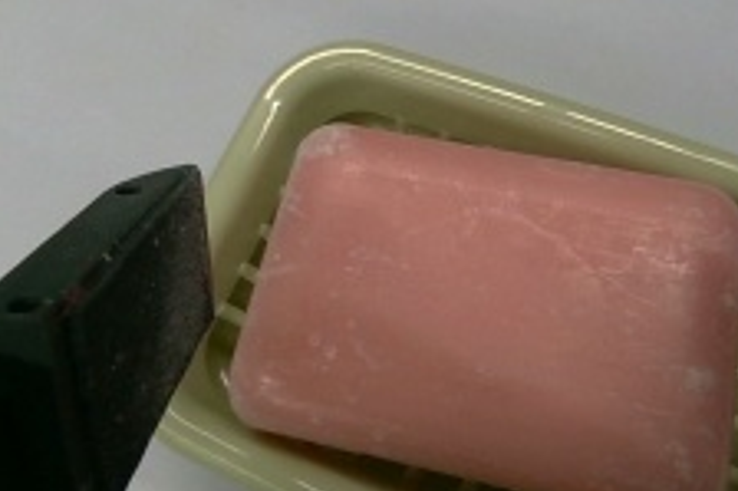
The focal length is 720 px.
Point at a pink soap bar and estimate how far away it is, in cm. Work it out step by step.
Pixel: (492, 327)
Edges: (265, 261), (737, 366)
Apparent span = sqrt((737 - 265)^2 + (366 - 261)^2) = 484 px
Physical span ≈ 7.3 cm
Depth = focal length * physical span / apparent span = 720 * 7.3 / 484 = 10.9 cm
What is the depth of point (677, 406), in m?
0.100
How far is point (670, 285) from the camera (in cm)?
10.6
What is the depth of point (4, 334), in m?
0.061
